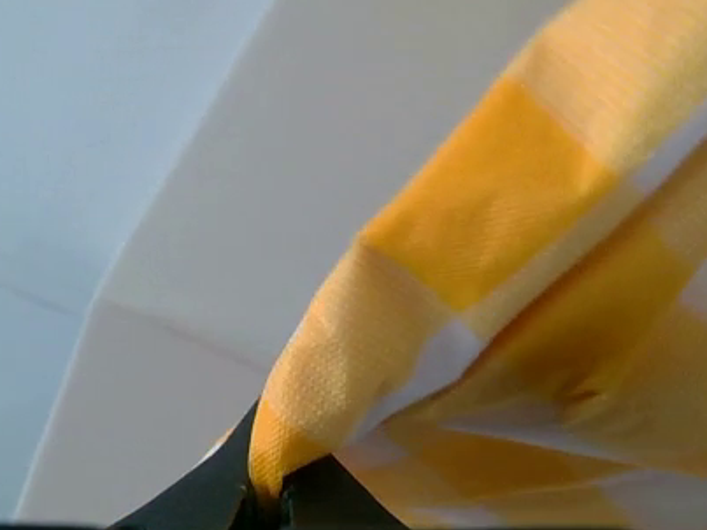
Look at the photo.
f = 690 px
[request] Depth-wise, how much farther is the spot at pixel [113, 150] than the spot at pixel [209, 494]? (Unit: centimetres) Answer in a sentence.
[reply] The spot at pixel [113, 150] is 47.0 cm farther back.
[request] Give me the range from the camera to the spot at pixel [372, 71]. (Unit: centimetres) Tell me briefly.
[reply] Approximately 48.7 cm.
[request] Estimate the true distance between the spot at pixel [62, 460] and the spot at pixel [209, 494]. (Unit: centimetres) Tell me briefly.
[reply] 50.9 cm or so.
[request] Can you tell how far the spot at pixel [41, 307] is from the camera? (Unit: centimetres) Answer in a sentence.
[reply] It's 66.7 cm away.
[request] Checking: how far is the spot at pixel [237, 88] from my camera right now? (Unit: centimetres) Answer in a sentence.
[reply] It's 50.0 cm away.
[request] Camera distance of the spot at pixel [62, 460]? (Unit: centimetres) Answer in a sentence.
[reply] The depth is 52.9 cm.
